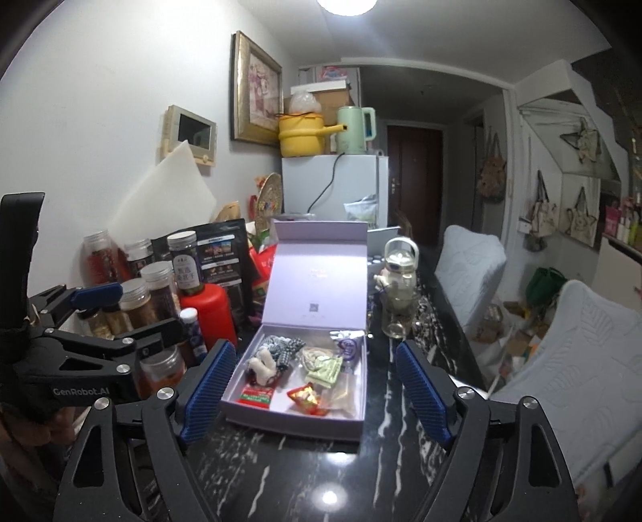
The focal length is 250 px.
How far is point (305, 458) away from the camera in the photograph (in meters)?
0.29

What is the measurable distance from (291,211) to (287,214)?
0.45 metres

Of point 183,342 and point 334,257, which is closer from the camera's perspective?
point 183,342

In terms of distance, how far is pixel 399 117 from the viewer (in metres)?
3.08

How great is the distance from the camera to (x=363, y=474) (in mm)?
256

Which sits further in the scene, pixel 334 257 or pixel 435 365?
pixel 334 257

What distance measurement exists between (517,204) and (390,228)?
152.3 centimetres

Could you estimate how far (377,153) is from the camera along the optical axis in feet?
3.42

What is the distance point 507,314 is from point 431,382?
2.07 metres

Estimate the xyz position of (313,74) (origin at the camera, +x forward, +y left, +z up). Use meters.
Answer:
(1.358, 0.017, 1.432)

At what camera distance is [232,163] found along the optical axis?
0.84 m

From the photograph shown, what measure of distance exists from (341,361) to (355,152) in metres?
0.96

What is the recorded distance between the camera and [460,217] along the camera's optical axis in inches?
118.54

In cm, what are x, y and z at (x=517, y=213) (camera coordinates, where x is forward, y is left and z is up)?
(142.9, -158.6, 48.0)

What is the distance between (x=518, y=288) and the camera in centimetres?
164.0

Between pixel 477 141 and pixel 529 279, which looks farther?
pixel 477 141

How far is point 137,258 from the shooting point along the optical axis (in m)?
0.37

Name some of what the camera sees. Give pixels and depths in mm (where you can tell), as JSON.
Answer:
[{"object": "green sachet", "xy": [325, 371], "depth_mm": 397}, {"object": "open lilac box", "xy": [289, 422], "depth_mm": 315}, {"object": "clear bag", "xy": [341, 395]}]
